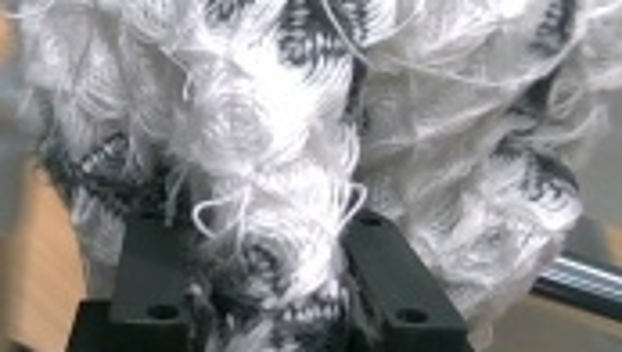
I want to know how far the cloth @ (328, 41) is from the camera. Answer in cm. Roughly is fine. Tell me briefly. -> I'd estimate 9 cm.
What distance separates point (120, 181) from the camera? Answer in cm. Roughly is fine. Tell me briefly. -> Roughly 9 cm.
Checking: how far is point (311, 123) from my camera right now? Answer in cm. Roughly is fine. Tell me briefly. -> It's about 9 cm away.
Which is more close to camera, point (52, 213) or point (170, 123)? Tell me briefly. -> Point (170, 123), it seems.
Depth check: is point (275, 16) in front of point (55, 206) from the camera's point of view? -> Yep
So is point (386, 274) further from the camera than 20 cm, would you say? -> Nope
